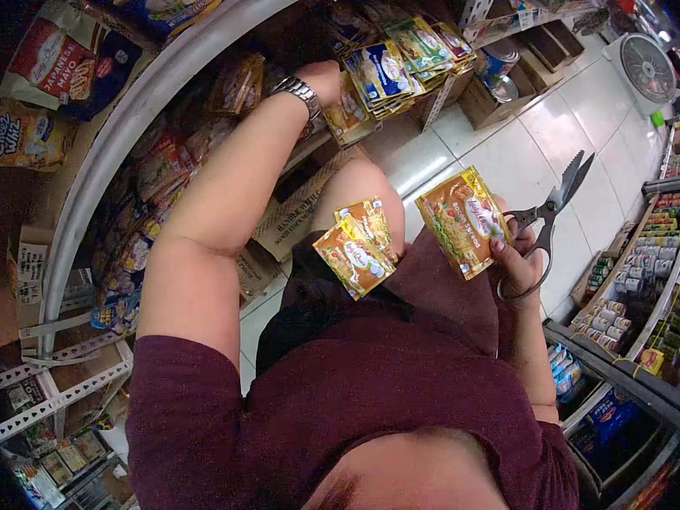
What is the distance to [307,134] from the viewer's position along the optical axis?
0.41 meters

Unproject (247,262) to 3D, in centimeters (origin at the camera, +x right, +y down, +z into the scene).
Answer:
(-24.5, 1.9, 66.2)

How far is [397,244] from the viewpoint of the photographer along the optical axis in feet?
1.46

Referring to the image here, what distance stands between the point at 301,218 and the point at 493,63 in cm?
77.3

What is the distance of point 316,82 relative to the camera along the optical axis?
0.887 feet

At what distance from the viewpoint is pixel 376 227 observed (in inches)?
15.51

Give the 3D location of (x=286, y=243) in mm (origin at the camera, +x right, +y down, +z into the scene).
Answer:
(-121, -26, 582)

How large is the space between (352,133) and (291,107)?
0.21 meters

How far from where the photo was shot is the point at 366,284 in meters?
0.38

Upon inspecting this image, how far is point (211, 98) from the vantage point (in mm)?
305

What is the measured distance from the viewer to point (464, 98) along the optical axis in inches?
31.30

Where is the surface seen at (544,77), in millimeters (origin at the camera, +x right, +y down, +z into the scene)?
(1124, -978, 833)

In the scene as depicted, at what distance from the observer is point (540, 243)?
8.37 inches

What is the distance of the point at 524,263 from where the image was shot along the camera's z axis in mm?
227
